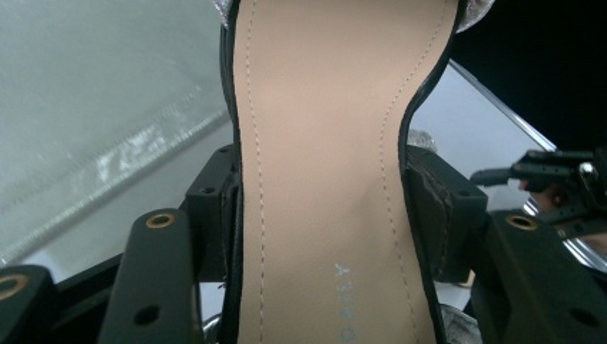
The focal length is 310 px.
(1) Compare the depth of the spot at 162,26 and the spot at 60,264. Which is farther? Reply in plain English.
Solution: I think the spot at 162,26.
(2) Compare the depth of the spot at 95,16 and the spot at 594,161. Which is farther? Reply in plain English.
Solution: I think the spot at 95,16.
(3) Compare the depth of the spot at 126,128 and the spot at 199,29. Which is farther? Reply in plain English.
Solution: I think the spot at 199,29.
